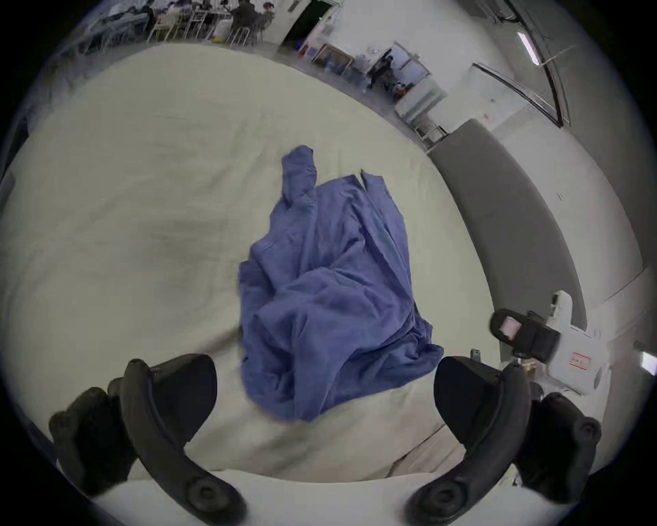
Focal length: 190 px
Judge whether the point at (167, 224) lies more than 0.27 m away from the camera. no
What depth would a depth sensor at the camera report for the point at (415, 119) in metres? Close to 4.911 m.
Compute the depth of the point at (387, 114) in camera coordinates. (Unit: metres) Maybe 4.070 m.
